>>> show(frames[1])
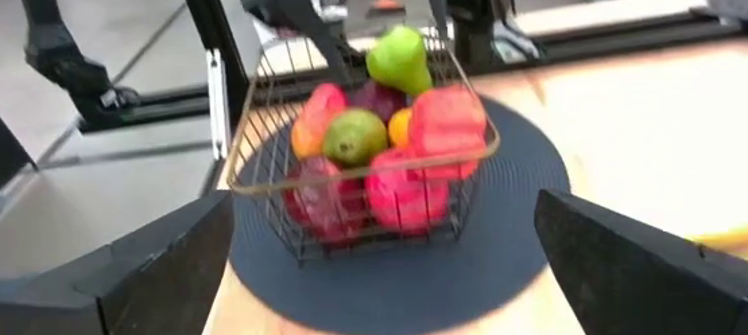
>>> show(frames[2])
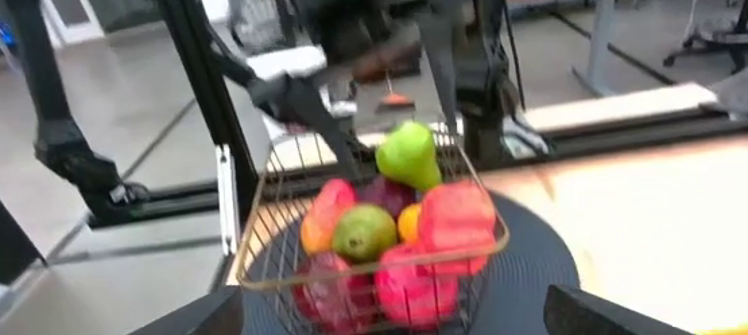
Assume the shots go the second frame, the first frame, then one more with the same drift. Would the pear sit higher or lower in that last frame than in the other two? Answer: Higher
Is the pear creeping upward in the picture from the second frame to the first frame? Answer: Yes
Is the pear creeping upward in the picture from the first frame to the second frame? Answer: No
